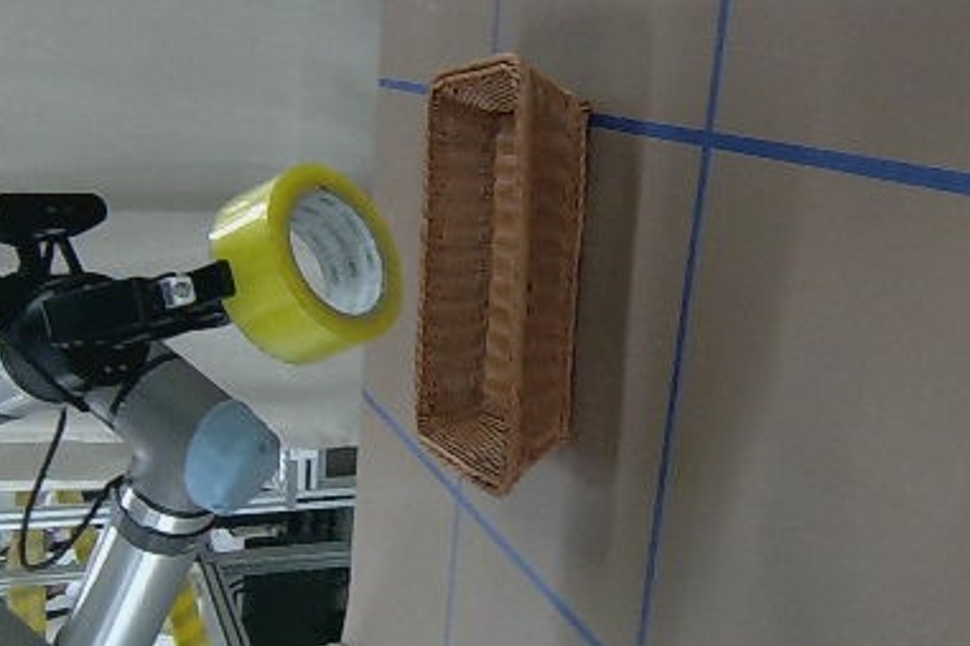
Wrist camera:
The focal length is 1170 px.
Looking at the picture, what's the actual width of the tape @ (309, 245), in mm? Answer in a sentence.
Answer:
The real-world width of the tape @ (309, 245) is close to 108 mm.
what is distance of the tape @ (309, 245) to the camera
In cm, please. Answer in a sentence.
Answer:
The distance between the lens and the tape @ (309, 245) is 73.3 cm.
